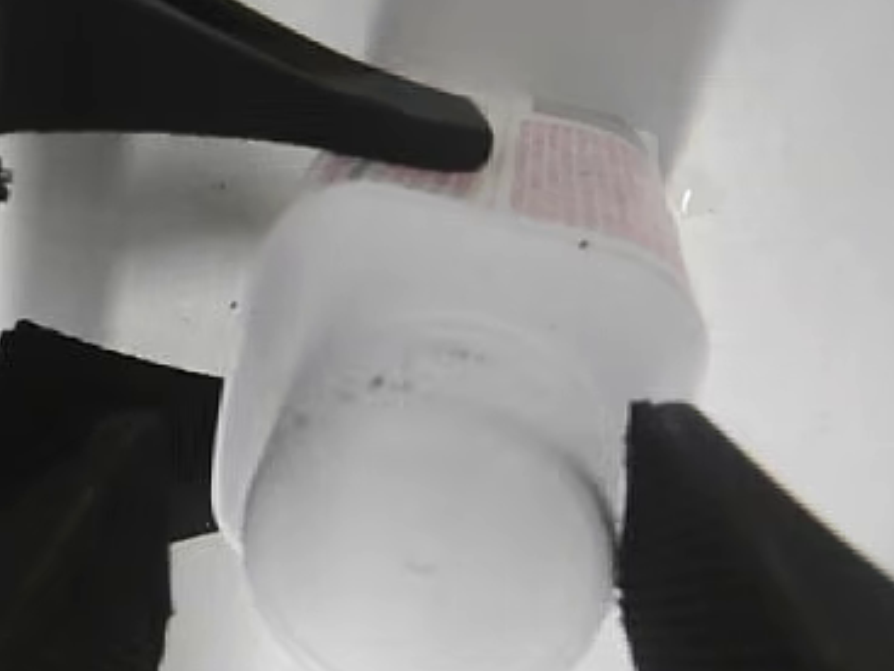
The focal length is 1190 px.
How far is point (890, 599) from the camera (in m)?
0.084
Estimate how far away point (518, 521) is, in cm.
11.8
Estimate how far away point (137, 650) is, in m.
0.108
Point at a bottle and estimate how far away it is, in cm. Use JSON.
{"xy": [455, 339], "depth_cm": 12.9}
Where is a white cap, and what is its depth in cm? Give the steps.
Position in the image: (428, 543)
Endpoints: (281, 644), (552, 441)
Apparent span = √((552 − 281)² + (644 − 441)²) = 339 px
Real span ≈ 3.6 cm
Distance from the camera = focal length × real span ÷ apparent span = 1190 × 3.6 ÷ 339 = 12.6 cm
